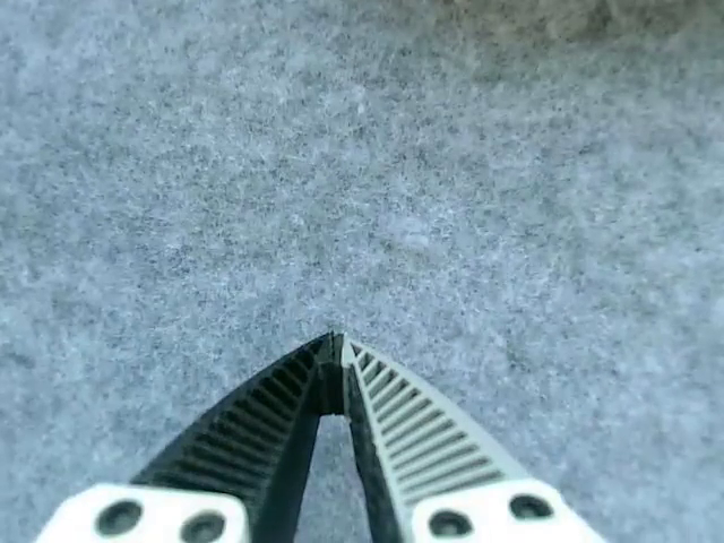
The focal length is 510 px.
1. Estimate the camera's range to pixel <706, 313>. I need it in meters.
That's 0.128 meters.
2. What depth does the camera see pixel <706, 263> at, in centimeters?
Depth: 12.8 centimeters.
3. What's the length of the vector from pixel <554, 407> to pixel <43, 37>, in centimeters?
Somewhere around 17.1 centimeters.
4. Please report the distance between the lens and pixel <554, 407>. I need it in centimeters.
Close to 13.8 centimeters.
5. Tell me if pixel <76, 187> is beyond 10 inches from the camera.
No
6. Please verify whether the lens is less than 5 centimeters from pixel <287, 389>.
No
